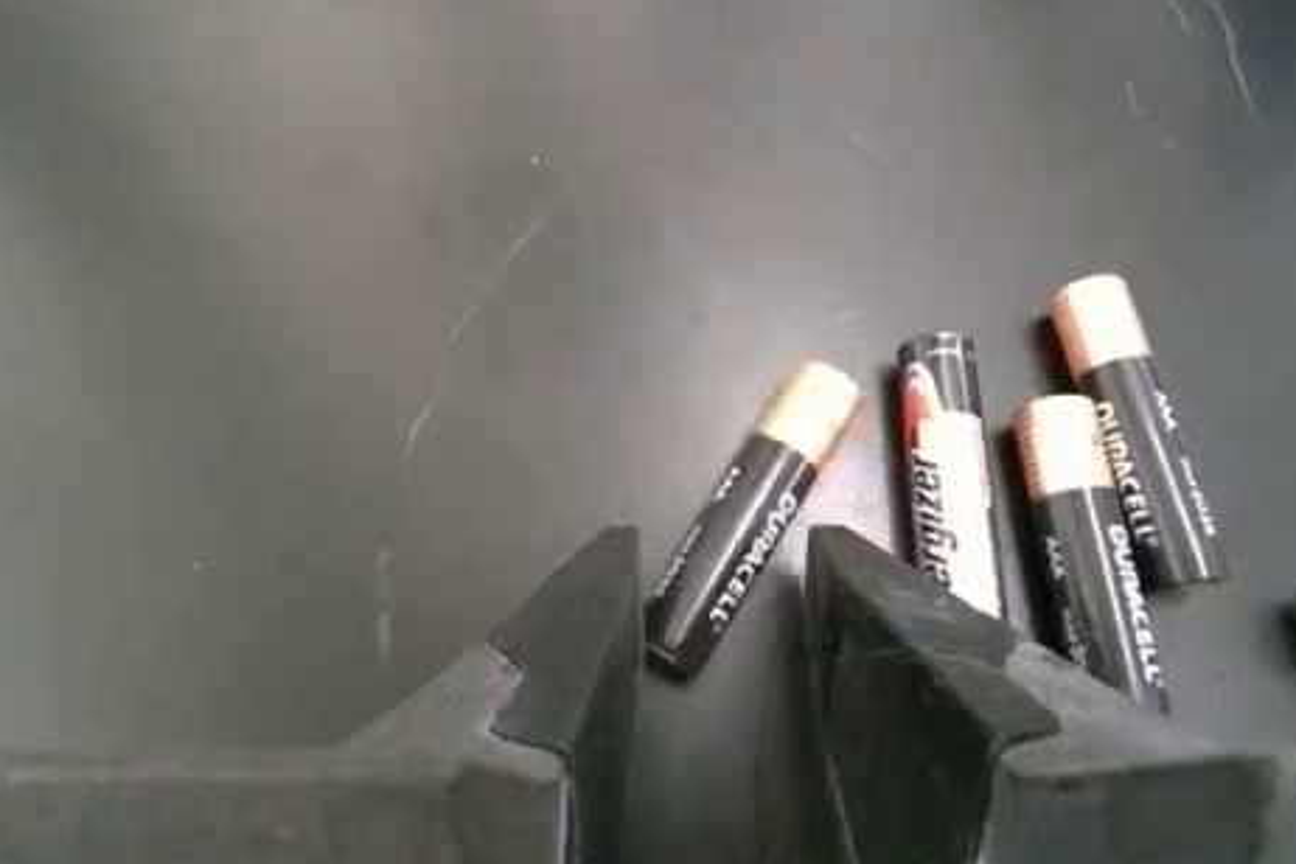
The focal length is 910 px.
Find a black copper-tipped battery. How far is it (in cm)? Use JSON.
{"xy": [1098, 321], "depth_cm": 12.2}
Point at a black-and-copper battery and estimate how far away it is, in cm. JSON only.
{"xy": [1098, 590], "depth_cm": 10.9}
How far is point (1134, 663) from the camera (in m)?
0.105
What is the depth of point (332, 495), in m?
0.122
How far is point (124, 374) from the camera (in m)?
0.128
